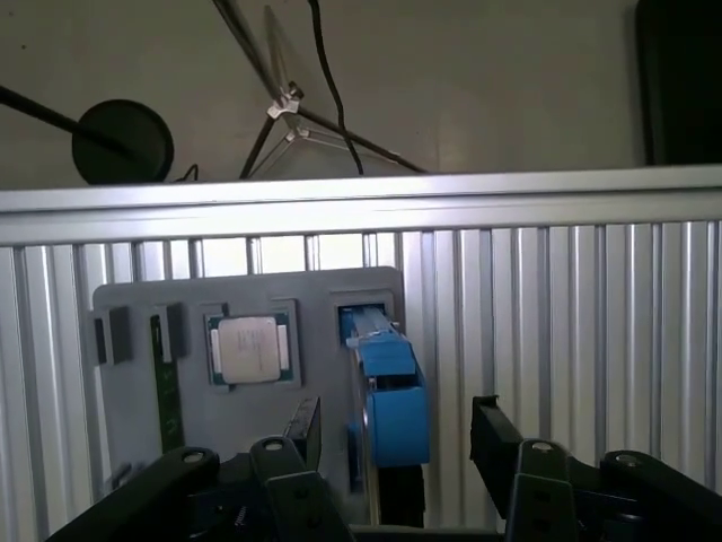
**Distance from point [448, 89] to the disk at [390, 413]? A rough figure will do.**
approximately 1118mm

**how far is point [386, 281] from point [156, 318] in real life
A rough figure will do.**
approximately 149mm

**Would you say point [156, 318] sits under 100mm away from the camera?**
nope

**how far point [496, 355] from point [526, 72]
A rough figure will do.**
approximately 1044mm

**Who's closer to the camera, the disk at [390, 413] or point [386, 281]?**
the disk at [390, 413]

**Please give distance of point [121, 72] from point [208, 370]. A rough figure will do.**
approximately 1116mm

